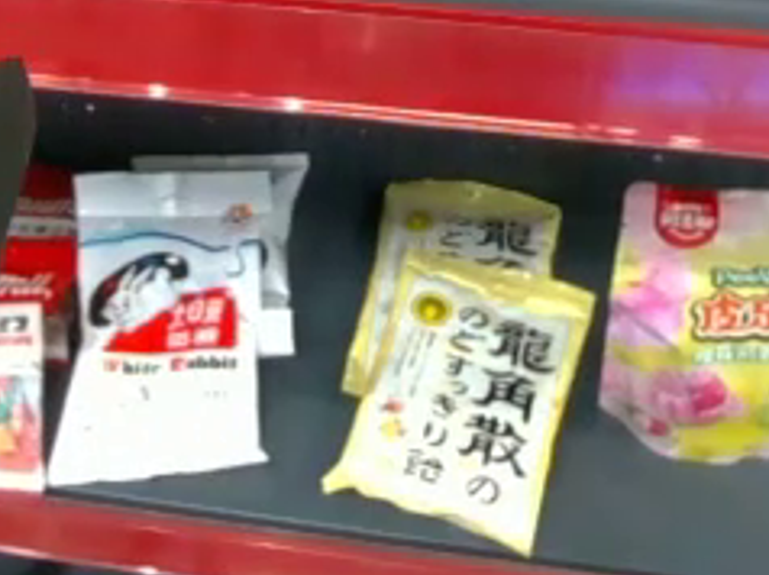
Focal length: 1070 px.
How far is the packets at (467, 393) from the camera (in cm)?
69.4
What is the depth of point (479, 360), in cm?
72.6
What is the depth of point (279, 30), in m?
0.359
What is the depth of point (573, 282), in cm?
77.8
